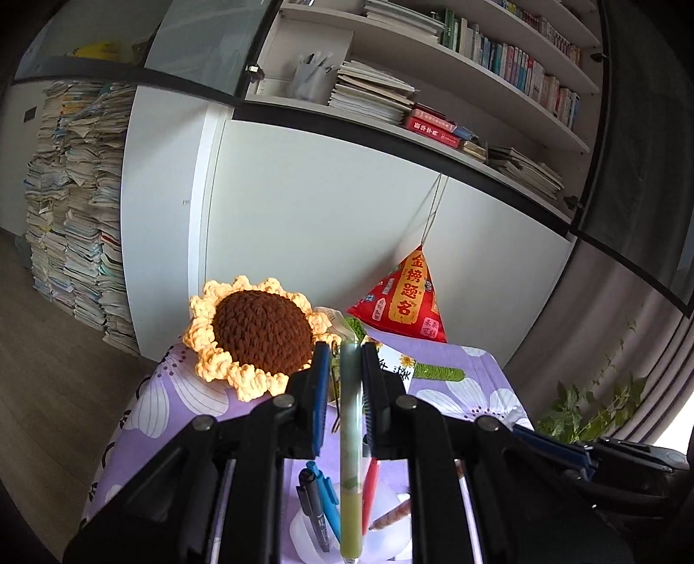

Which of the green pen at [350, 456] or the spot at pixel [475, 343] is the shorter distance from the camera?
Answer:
the green pen at [350, 456]
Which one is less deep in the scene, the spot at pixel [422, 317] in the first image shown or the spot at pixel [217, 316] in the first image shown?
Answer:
the spot at pixel [217, 316] in the first image shown
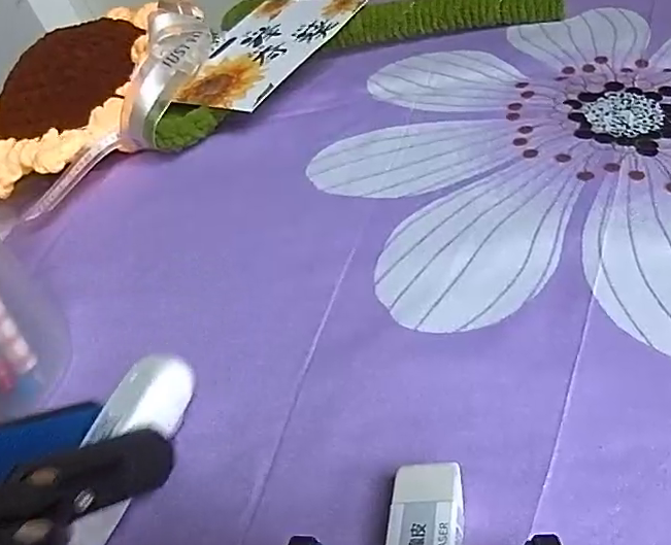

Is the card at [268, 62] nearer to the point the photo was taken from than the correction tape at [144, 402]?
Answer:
nope
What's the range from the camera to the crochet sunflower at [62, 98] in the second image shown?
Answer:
0.371 metres
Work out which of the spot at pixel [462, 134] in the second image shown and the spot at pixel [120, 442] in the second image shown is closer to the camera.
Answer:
the spot at pixel [120, 442] in the second image shown
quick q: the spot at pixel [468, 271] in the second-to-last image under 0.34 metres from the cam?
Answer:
nope
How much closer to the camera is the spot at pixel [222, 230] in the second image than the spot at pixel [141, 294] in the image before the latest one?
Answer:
0.301 metres
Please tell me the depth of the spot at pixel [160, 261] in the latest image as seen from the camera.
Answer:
0.272 metres
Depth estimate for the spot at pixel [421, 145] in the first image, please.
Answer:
0.527 metres
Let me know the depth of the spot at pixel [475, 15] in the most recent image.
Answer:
0.324 metres
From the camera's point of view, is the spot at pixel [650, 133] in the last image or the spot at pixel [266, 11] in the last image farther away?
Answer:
the spot at pixel [266, 11] in the last image
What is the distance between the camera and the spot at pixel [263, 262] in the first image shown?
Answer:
0.621 metres
